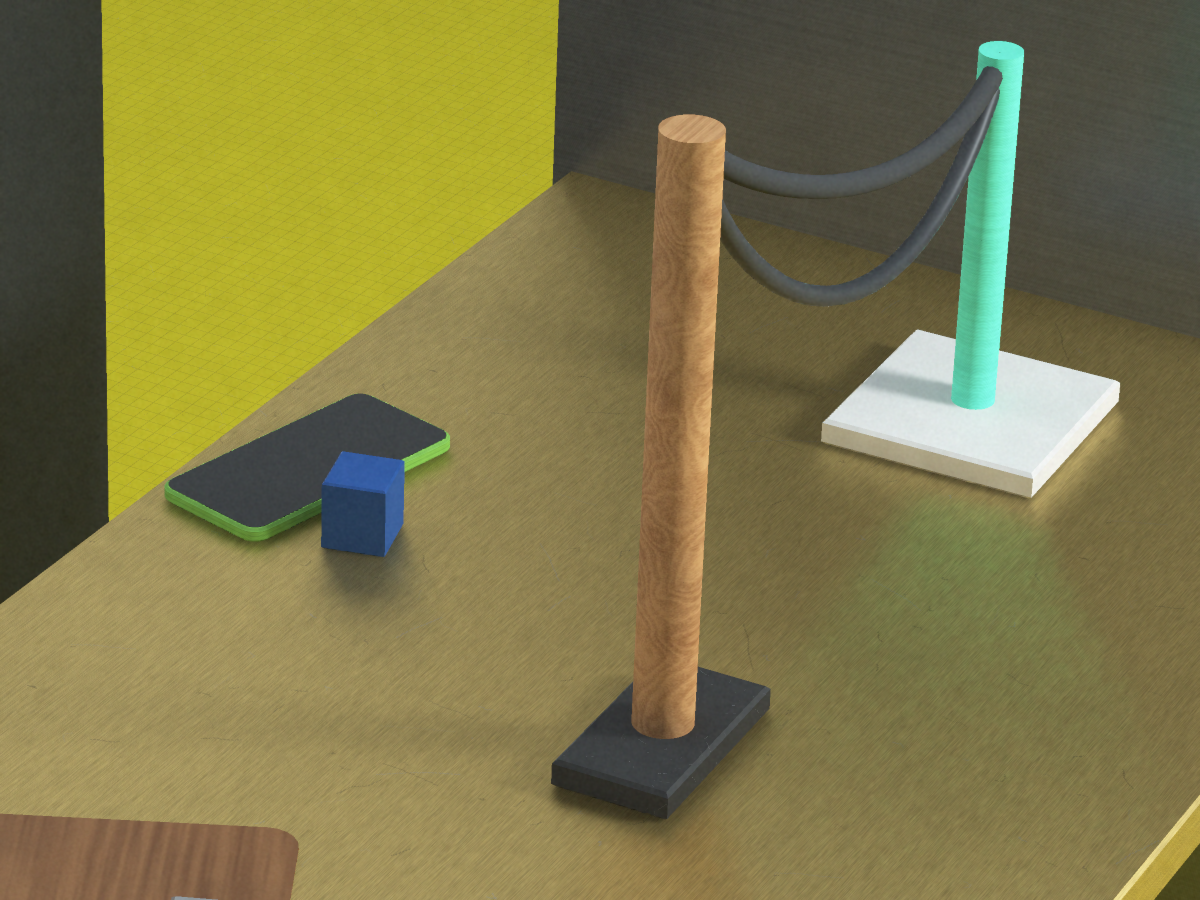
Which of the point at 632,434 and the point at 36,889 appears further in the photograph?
the point at 632,434

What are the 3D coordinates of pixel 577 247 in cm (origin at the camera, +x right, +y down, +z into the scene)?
(-1.3, -11.4, 278.5)

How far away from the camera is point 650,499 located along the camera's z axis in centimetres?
224.7

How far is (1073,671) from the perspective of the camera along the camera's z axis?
7.870 ft

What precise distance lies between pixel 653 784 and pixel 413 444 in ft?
1.152

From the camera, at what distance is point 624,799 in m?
2.274

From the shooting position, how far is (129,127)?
439.4 centimetres

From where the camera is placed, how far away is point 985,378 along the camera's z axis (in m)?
2.592

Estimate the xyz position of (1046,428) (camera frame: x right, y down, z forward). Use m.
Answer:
(0.233, -0.011, 2.584)

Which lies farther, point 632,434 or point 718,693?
point 632,434

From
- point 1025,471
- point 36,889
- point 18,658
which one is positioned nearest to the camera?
point 36,889

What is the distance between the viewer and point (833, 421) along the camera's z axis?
2584mm

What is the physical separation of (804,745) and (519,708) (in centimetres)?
13.7

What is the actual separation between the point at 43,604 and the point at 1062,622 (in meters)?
0.501

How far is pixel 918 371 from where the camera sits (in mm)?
2635

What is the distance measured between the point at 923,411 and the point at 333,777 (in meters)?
0.456

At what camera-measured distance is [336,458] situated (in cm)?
254.3
